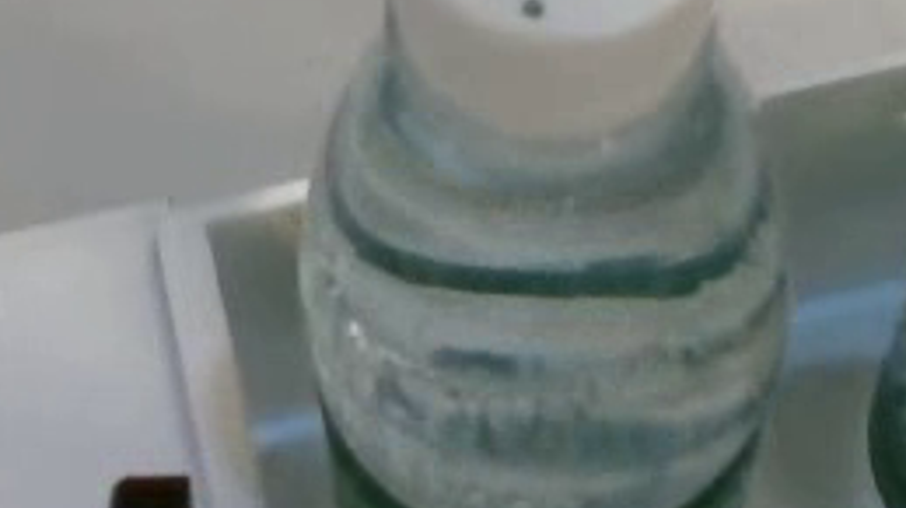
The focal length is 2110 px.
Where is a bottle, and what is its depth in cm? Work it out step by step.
Pixel: (540, 275)
Endpoints: (302, 292), (770, 207)
Apparent size = √((770 − 302)² + (292 − 207)²) = 476 px
Real size ≈ 5.6 cm
Depth = focal length × real size / apparent size = 2110 × 5.6 / 476 = 24.8 cm
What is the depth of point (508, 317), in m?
0.236
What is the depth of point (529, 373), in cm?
24.1
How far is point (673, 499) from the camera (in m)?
0.265
